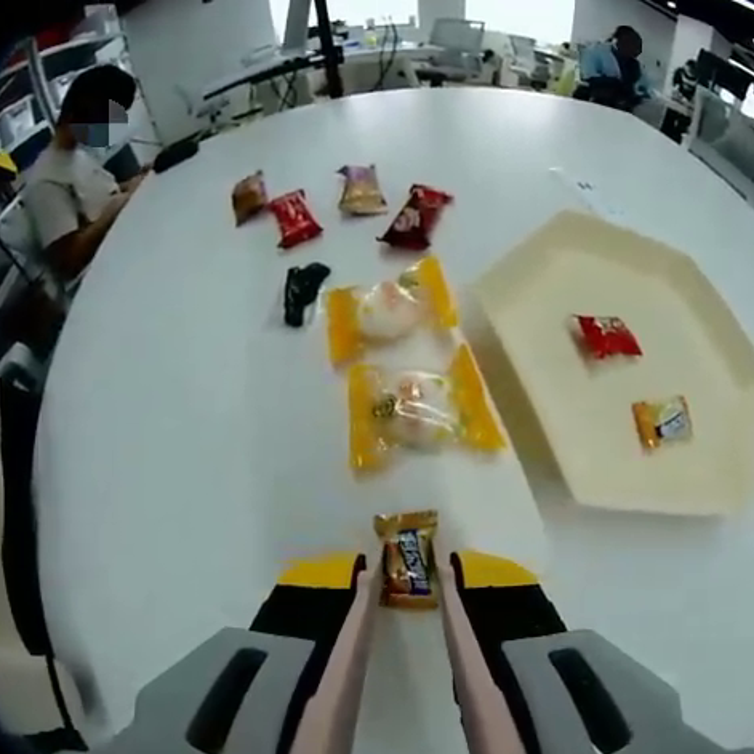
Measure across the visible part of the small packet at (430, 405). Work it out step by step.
Actual span ≈ 6.4 cm
Edges: (349, 418), (485, 397)
Apparent span = √((485 - 349)² + (418 - 397)²) = 138 px
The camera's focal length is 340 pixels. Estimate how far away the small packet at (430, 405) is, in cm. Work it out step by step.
Depth = focal length · actual span / apparent span = 340 · 6.4 / 138 = 15.8 cm
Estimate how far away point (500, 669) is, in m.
0.046
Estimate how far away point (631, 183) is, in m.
0.290
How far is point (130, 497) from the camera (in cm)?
14.7
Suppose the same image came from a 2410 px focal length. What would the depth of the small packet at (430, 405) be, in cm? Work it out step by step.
Depth = focal length · actual span / apparent span = 2410 · 6.4 / 138 = 111.8 cm
